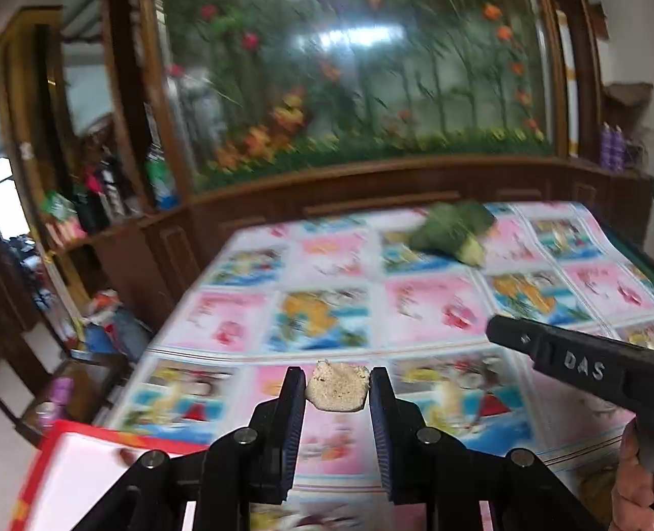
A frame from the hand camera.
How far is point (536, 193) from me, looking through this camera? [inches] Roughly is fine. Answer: 46 inches
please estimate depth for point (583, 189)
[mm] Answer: 1062 millimeters
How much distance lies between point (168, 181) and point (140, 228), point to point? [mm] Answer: 252 millimeters
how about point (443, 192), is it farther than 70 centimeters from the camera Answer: Yes
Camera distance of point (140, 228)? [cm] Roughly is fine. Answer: 127 centimeters
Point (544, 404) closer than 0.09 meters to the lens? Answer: No
